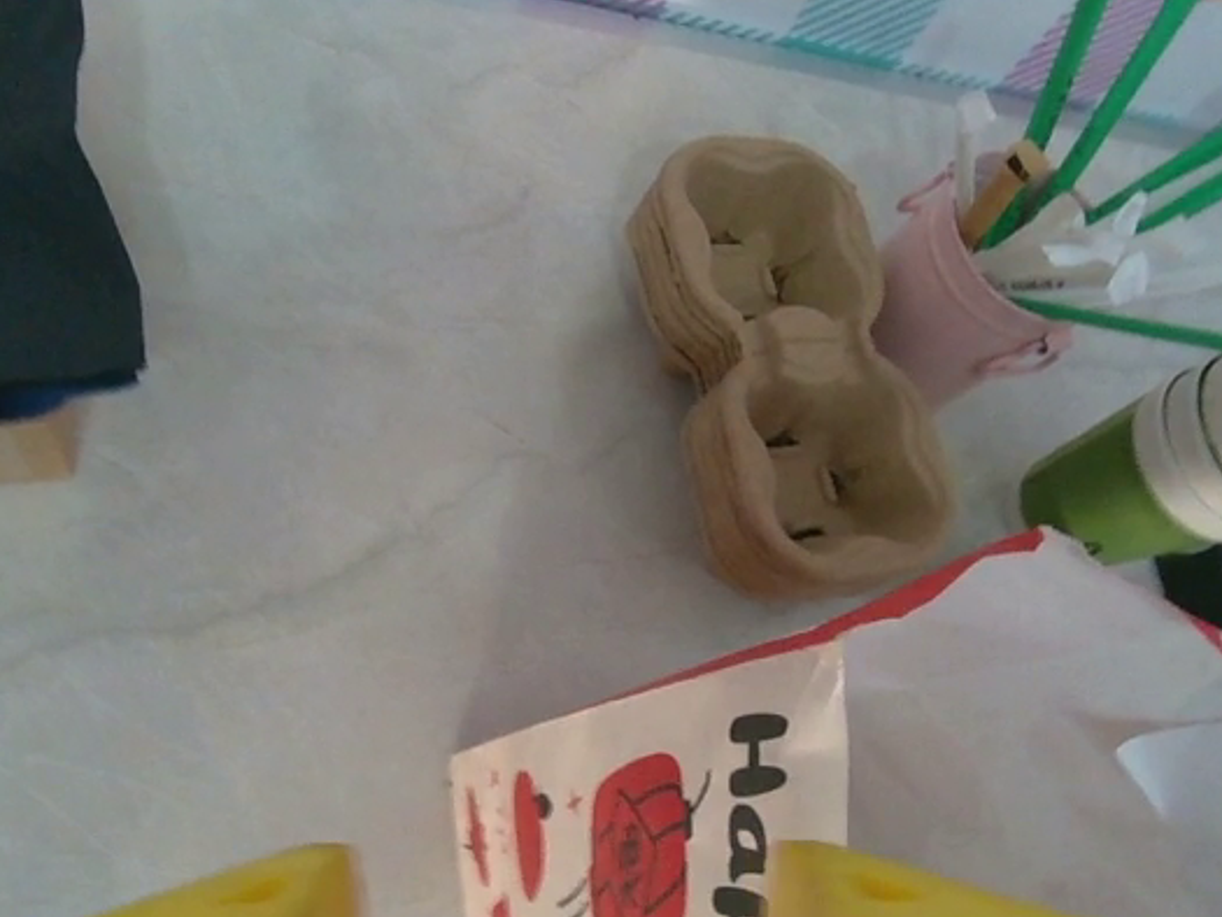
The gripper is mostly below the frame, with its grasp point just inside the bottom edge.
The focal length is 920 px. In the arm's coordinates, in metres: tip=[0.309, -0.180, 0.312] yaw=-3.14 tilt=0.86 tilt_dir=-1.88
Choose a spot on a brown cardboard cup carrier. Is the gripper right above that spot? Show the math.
Brown cardboard cup carrier: at (790, 368)
Spot straight below the gripper: (306, 886)
Offset right in the image: about 0.178 m
Offset up in the image: about 0.209 m
Image right, in the arm's axes = (cos(yaw), sin(yaw)) = (cos(-3.14), sin(-3.14)) = (-1.000, -0.002)
Image up, in the arm's axes = (-sin(yaw), cos(yaw)) = (0.002, -1.000)
Move = offset right * image right + offset up * image up = 0.178 * (-1.000, -0.002) + 0.209 * (0.002, -1.000) = (-0.178, -0.209) m
Goal = tip + move = (0.309, -0.180) + (-0.178, -0.209) = (0.131, -0.389) m
Distance to move = sqrt((-0.178)^2 + (-0.209)^2) = 0.275 m
Lined up (within 0.02 m)? 0.275 >= 0.02, so no
